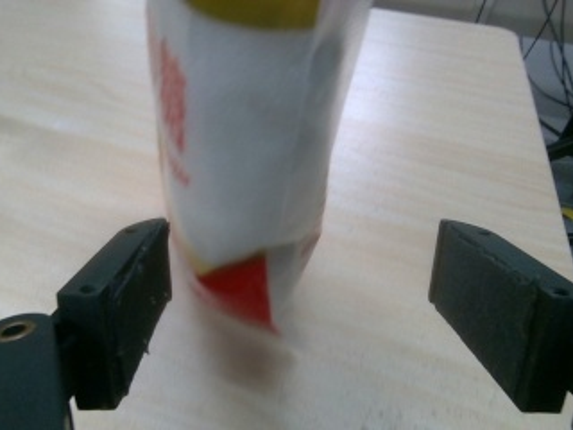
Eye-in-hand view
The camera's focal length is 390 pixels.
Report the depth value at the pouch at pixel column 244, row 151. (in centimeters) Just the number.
8.6

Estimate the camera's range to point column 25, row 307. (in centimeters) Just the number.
16.6

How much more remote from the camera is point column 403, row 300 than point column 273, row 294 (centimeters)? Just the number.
5.8

